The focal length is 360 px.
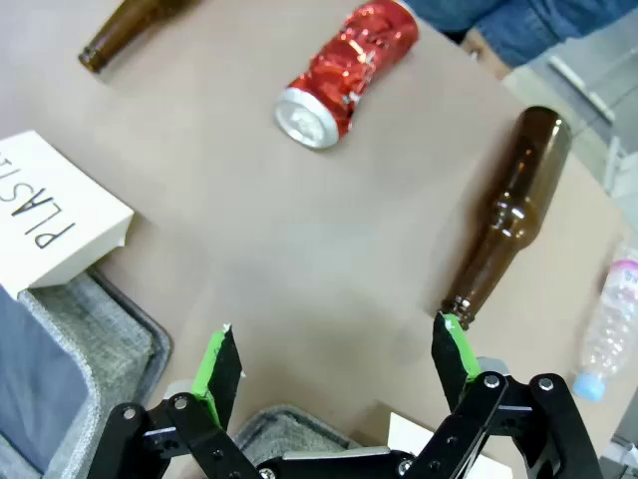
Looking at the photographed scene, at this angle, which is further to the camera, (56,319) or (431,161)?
(431,161)

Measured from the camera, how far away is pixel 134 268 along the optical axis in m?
0.240

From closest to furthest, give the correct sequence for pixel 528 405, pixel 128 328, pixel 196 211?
pixel 528 405
pixel 128 328
pixel 196 211

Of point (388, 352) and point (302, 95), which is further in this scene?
point (388, 352)

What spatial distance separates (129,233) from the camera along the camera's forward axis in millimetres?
242

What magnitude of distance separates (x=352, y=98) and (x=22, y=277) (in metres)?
0.231

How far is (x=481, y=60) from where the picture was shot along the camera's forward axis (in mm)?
383

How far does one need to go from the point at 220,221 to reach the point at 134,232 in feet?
0.217

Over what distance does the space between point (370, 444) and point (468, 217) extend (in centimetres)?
19.2

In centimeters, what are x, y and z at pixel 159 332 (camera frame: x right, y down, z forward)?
(-11.0, 6.0, 23.2)

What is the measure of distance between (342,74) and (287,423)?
242 millimetres

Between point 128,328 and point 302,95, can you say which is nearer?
point 128,328

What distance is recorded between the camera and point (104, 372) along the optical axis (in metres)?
0.149

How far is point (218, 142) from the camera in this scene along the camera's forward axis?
0.256 metres

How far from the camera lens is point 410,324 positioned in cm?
25.9

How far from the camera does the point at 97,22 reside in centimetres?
25.5

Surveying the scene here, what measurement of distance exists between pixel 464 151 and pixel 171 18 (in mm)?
280

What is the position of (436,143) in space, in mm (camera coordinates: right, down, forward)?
(95, -82, 277)

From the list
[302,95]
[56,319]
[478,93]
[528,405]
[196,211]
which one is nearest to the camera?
[528,405]

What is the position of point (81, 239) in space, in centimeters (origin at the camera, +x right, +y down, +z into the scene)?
(-13.3, -0.4, 17.5)

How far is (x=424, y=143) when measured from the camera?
0.275 meters

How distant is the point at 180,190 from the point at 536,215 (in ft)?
0.839

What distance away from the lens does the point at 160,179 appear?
0.249 meters
